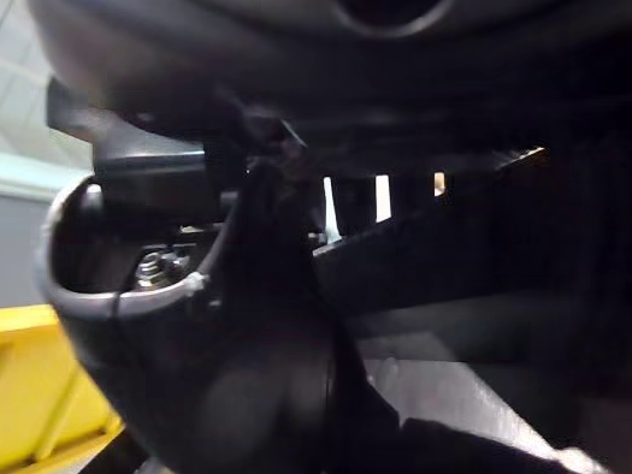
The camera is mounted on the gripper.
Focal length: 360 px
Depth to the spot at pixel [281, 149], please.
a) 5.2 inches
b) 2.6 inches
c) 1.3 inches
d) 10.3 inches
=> b
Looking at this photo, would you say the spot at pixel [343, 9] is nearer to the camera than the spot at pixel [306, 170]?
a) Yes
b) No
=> a
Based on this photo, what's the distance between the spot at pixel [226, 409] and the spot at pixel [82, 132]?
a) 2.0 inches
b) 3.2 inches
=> a
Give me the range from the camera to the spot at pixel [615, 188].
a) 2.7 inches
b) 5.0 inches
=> a
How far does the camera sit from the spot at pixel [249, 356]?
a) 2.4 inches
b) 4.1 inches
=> a
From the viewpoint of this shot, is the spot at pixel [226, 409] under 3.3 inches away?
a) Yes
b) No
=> a
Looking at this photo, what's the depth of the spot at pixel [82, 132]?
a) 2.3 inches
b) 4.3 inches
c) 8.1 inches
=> a
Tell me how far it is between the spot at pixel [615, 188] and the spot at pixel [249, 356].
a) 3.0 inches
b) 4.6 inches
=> a
